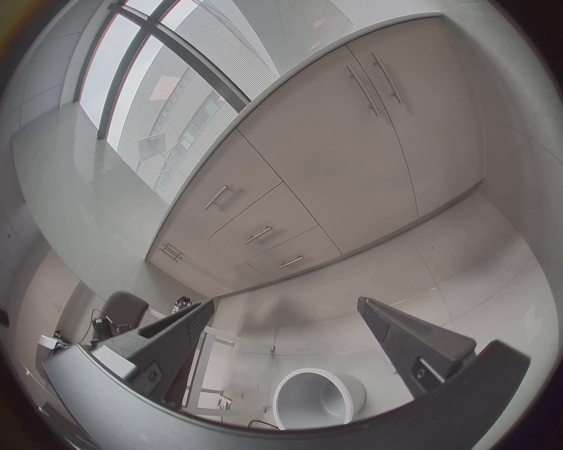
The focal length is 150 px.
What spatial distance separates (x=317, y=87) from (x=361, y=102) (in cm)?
12.0

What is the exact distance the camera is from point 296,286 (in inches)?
34.52

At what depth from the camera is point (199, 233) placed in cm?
67.8

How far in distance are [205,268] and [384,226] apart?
100.7 centimetres

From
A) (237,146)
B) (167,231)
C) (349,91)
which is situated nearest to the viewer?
(349,91)

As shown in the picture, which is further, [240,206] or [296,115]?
[240,206]

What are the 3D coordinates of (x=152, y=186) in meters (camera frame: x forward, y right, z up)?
(1.159, -1.228, 0.370)

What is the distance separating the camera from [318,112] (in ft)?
1.098

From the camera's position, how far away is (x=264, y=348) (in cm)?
62.6

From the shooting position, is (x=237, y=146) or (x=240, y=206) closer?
(x=237, y=146)

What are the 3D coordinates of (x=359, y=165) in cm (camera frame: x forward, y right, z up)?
(41.0, 23.6, 18.1)

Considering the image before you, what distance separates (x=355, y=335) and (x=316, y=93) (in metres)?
0.817

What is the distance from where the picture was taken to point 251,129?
38.0 cm

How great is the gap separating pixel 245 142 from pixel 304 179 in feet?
0.689

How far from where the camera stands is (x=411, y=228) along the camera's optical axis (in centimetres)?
60.0

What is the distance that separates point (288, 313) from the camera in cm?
77.3

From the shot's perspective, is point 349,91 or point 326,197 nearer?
point 349,91

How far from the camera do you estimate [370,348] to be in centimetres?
41.2

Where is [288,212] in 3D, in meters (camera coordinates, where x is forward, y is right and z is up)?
(0.551, 0.025, 0.047)

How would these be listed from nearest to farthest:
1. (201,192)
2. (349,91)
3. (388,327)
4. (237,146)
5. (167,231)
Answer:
(388,327) < (349,91) < (237,146) < (201,192) < (167,231)

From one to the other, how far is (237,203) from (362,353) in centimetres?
73.8

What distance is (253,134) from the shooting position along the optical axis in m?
0.388

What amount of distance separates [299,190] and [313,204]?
73 mm
